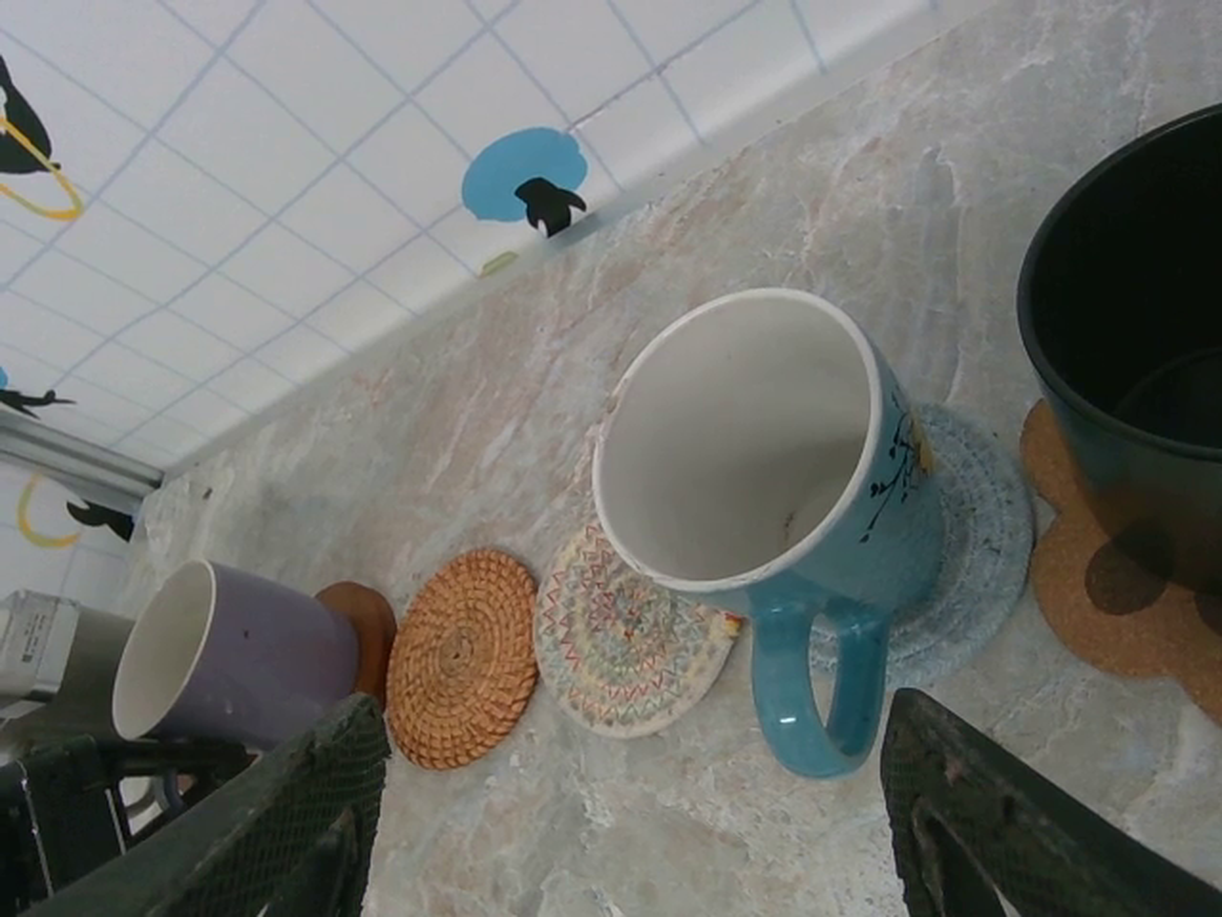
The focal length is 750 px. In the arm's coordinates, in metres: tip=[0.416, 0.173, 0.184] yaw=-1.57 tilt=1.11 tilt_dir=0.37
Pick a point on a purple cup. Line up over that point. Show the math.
Purple cup: at (230, 656)
Where the gripper would land: (988, 821)
Error right in the image ≈ -0.290 m
Error up in the image ≈ 0.077 m
Image right, in the arm's axes = (cos(yaw), sin(yaw)) = (cos(-1.57), sin(-1.57)) = (0.001, -1.000)
Image up, in the arm's axes = (-sin(yaw), cos(yaw)) = (1.000, 0.001)
Move = error right × image right + error up × image up = -0.290 × (0.001, -1.000) + 0.077 × (1.000, 0.001) = (0.077, 0.290) m
Goal = tip + move = (0.416, 0.173) + (0.077, 0.290) = (0.493, 0.463) m
Length of the move = √(0.077² + 0.290²) = 0.300 m
Lined up to begin with (within 0.02 m)? 0.300 ≥ 0.02, so no
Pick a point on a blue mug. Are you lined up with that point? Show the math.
Blue mug: at (802, 478)
Where the gripper would land: (988, 821)
Error right in the image ≈ -0.030 m
Error up in the image ≈ 0.111 m
Image right, in the arm's axes = (cos(yaw), sin(yaw)) = (cos(-1.57), sin(-1.57)) = (0.001, -1.000)
Image up, in the arm's axes = (-sin(yaw), cos(yaw)) = (1.000, 0.001)
Move = error right × image right + error up × image up = -0.030 × (0.001, -1.000) + 0.111 × (1.000, 0.001) = (0.111, 0.030) m
Goal = tip + move = (0.416, 0.173) + (0.111, 0.030) = (0.527, 0.203) m
Length of the move = √(0.111² + 0.030²) = 0.115 m
Lined up (within 0.02 m)? 0.115 ≥ 0.02, so no
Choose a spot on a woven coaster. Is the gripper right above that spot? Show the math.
Woven coaster: at (459, 656)
Where the gripper would land: (988, 821)
Error right in the image ≈ -0.226 m
Error up in the image ≈ 0.085 m
Image right, in the arm's axes = (cos(yaw), sin(yaw)) = (cos(-1.57), sin(-1.57)) = (0.001, -1.000)
Image up, in the arm's axes = (-sin(yaw), cos(yaw)) = (1.000, 0.001)
Move = error right × image right + error up × image up = -0.226 × (0.001, -1.000) + 0.085 × (1.000, 0.001) = (0.085, 0.226) m
Goal = tip + move = (0.416, 0.173) + (0.085, 0.226) = (0.501, 0.399) m
Length of the move = √(0.085² + 0.226²) = 0.241 m
Lined up (within 0.02 m)? 0.241 ≥ 0.02, so no
